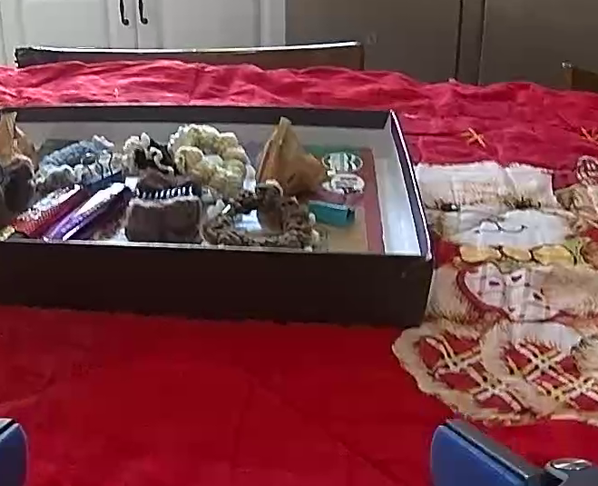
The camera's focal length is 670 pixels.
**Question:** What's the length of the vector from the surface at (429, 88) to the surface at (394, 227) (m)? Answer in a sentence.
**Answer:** That's roughly 0.33 m.

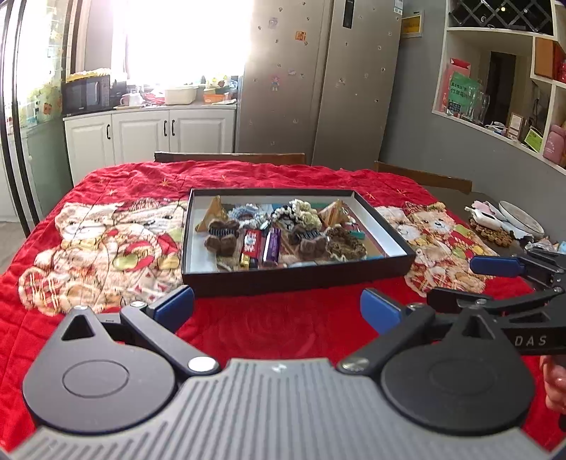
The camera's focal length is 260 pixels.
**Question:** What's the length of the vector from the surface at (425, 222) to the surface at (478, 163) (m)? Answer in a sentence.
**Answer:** That's roughly 0.76 m.

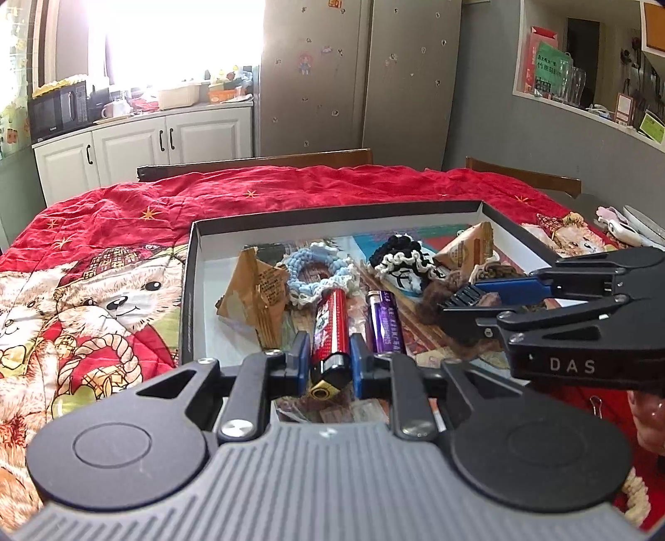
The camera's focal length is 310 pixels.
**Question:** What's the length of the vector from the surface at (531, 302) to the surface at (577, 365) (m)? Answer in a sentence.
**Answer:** That's roughly 0.09 m.

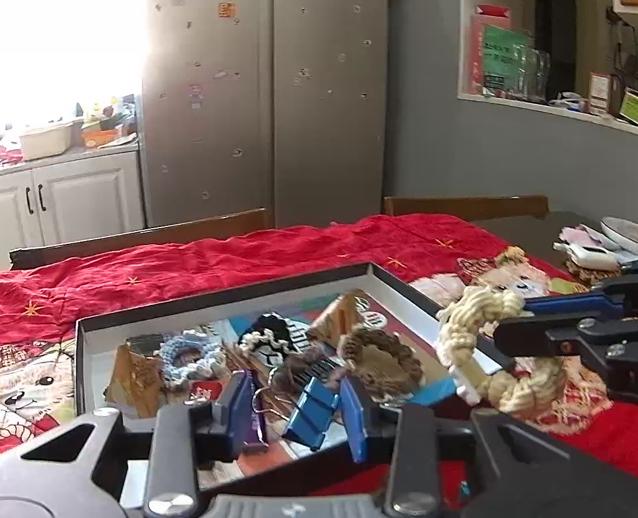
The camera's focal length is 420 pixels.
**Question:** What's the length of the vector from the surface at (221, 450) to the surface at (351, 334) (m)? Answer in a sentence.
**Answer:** That's roughly 0.26 m.

